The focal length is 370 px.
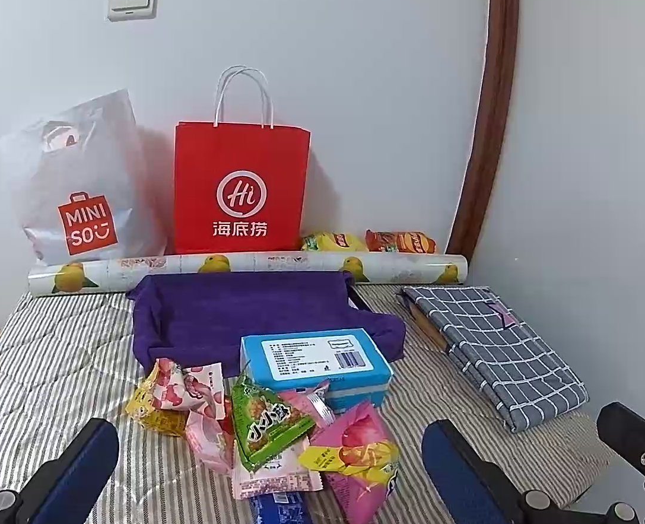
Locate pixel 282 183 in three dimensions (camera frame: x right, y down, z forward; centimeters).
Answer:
(-6.7, -13.8, 62.5)

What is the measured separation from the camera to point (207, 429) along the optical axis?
0.292 metres

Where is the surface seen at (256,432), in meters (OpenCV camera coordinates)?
(-0.053, 0.140, 0.273)

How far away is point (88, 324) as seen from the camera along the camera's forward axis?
45.3 cm

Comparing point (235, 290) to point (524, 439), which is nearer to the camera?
point (524, 439)

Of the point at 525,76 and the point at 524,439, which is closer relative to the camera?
the point at 524,439

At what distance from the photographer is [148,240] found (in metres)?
0.578

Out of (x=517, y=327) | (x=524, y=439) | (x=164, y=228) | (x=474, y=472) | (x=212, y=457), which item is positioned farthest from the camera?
(x=164, y=228)

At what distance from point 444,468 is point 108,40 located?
74.7 cm

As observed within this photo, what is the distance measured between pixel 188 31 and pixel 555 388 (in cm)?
86.3

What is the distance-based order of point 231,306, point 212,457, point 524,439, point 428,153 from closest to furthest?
point 212,457 < point 524,439 < point 231,306 < point 428,153

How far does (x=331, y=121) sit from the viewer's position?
0.720 meters

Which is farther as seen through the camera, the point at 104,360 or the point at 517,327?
the point at 517,327

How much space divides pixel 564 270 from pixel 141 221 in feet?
2.689

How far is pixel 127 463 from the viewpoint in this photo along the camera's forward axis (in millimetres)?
269

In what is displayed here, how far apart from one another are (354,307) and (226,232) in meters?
0.257

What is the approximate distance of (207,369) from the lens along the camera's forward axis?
0.357 metres

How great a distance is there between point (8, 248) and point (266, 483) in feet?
2.400

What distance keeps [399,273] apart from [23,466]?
69.1cm

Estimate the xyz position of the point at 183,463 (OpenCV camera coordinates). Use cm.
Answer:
(-12.8, 18.8, 28.7)

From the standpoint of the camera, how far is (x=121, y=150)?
18.88 inches

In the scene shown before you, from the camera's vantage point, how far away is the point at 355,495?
262 millimetres

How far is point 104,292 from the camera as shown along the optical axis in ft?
1.748
